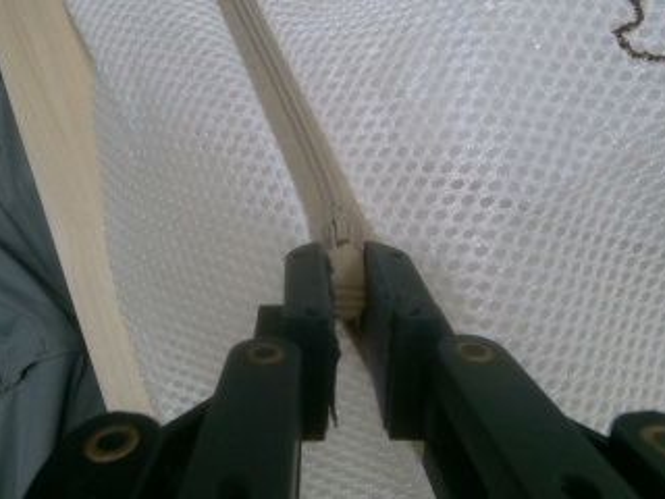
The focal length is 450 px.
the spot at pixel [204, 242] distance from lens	0.126 m
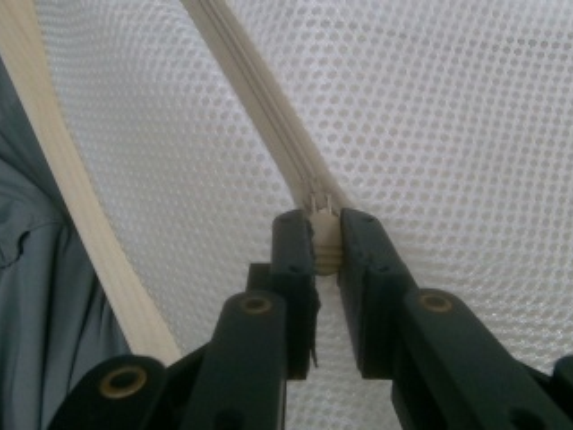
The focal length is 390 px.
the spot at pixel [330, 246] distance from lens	0.099 m
